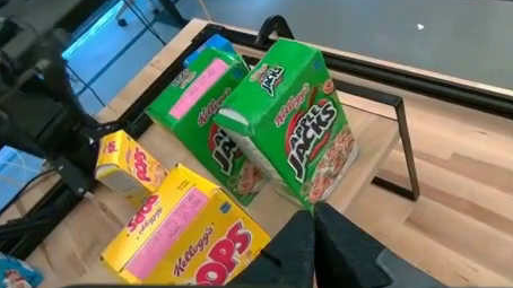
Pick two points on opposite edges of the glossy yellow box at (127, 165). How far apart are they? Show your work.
Real span ≈ 7.7 cm
Opposite edges: (109, 187), (142, 149)
Span in the image = √((142 - 109)² + (187 - 149)²) = 50 px
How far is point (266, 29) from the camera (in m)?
0.706
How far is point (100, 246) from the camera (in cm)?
59.7
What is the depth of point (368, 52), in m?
1.907
